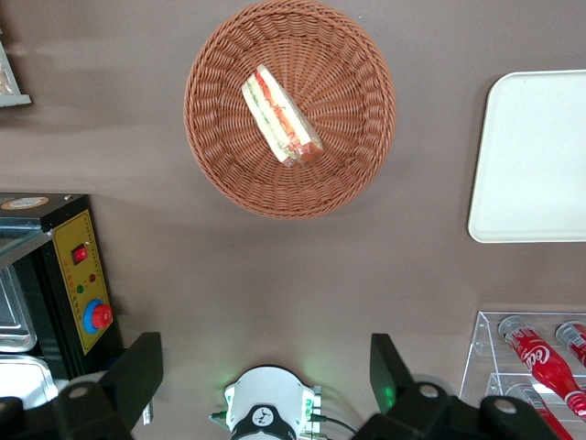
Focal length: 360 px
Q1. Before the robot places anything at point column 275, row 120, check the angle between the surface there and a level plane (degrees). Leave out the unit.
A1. 43

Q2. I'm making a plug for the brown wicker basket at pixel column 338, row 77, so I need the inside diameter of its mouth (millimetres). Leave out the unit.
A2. 273

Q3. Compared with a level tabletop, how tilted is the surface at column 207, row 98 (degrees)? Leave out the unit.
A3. 60

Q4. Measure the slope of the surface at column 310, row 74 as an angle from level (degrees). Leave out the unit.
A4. 5

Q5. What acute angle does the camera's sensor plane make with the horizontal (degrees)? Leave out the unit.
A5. 21

